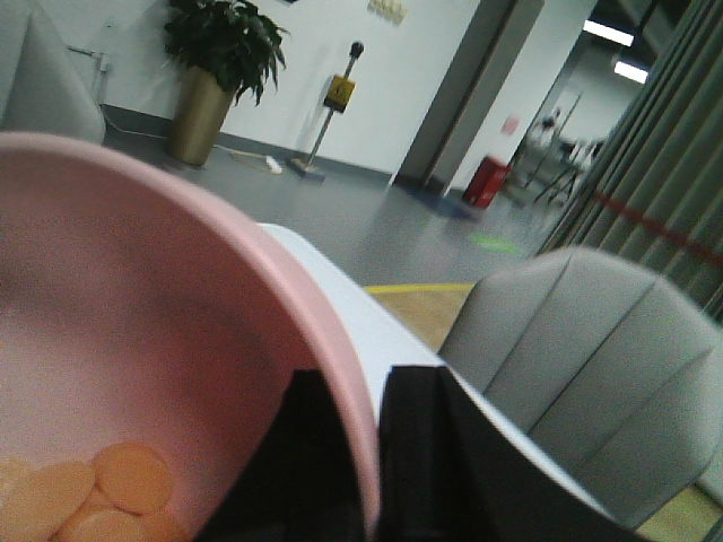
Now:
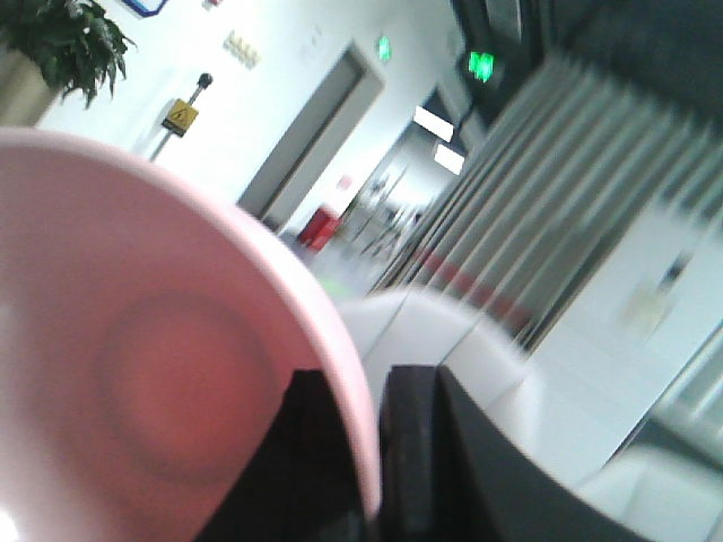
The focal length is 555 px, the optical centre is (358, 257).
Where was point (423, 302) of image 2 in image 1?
[591, 261]
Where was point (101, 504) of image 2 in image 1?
hidden
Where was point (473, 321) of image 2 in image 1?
[653, 280]
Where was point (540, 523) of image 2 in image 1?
on the gripper
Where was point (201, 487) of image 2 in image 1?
hidden
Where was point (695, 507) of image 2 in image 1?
out of view
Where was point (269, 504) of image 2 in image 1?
on the gripper
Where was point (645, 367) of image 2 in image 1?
out of view
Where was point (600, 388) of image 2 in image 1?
out of view
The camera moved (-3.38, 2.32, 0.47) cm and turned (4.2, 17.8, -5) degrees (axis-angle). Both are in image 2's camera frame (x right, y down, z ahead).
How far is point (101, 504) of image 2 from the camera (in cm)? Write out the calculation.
In image 1: hidden, so can't triangulate
Depth ~ 15.7 cm
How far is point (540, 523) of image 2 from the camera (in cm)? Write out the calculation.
In image 1: it moves with the camera, so can't triangulate
Depth ~ 6.7 cm
